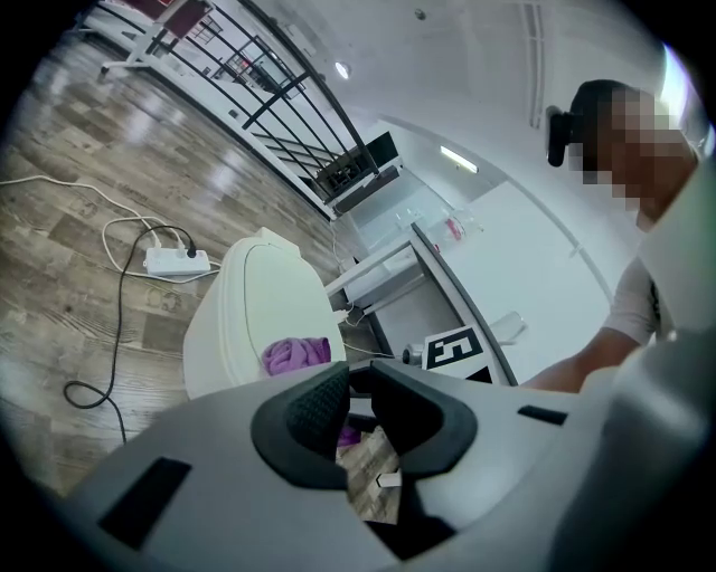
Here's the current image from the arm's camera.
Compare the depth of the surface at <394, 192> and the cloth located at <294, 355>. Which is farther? The surface at <394, 192>
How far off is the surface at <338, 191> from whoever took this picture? Roughly 2.21 m
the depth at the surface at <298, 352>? Roughly 0.17 m
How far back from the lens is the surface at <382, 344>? Roughly 1.49 m
